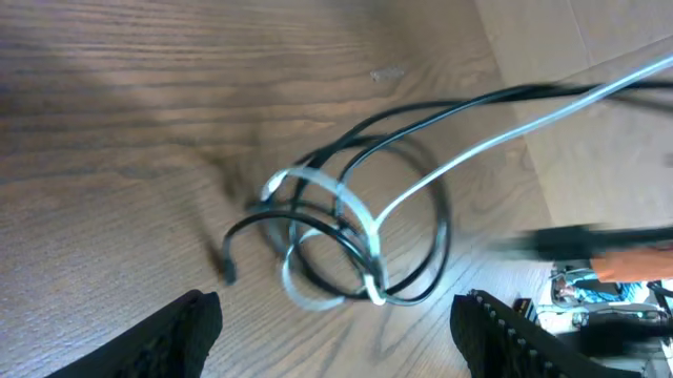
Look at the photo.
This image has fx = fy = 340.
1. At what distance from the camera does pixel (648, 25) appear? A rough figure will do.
65 centimeters
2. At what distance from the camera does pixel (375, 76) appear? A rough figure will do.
44 centimeters
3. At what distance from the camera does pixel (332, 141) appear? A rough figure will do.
35 centimeters
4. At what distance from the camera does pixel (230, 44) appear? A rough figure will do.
29 centimeters
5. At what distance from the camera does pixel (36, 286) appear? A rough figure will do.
17 centimeters
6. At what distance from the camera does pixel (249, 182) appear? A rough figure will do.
27 centimeters
